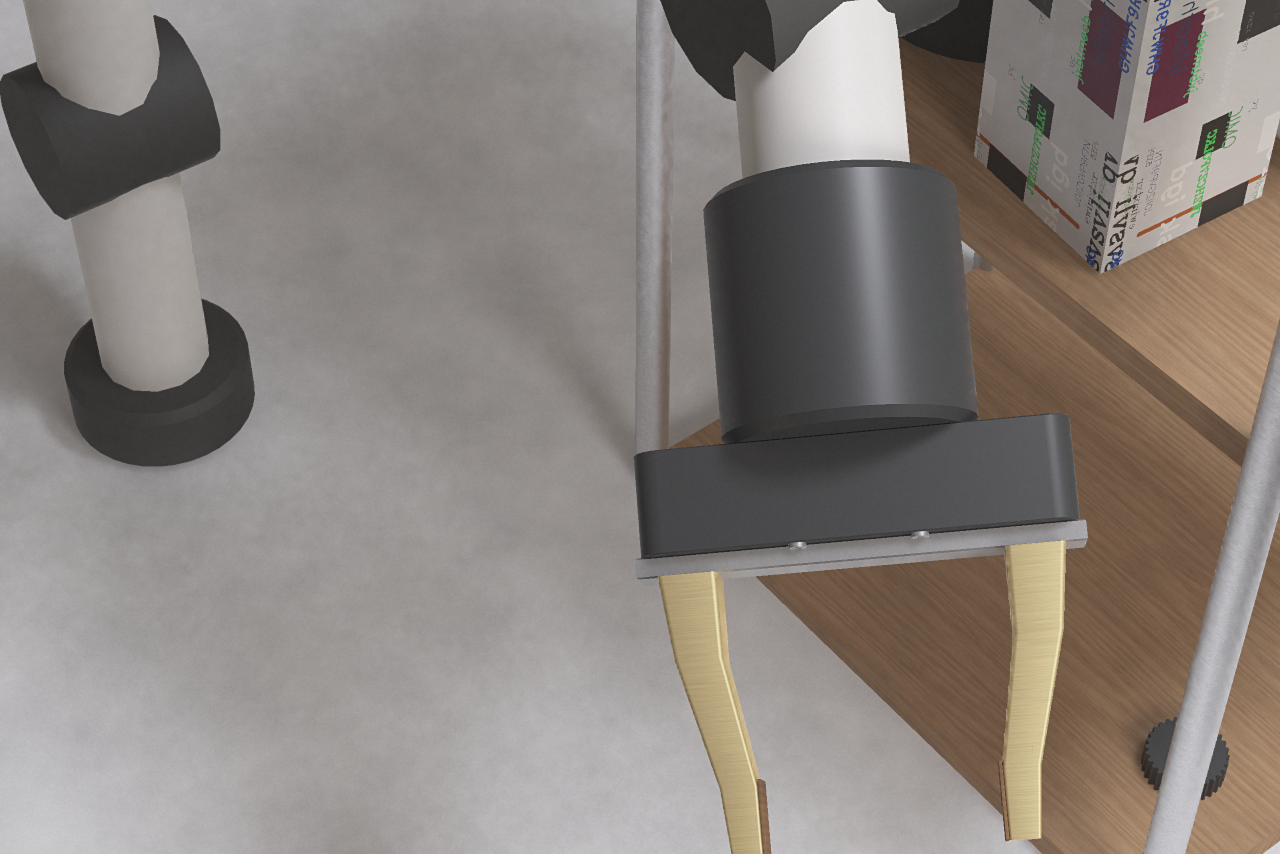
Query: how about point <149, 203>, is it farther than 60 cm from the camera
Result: yep
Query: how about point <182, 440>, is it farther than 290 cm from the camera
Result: nope
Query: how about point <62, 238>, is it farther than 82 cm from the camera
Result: yep
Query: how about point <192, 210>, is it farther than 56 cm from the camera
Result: yep
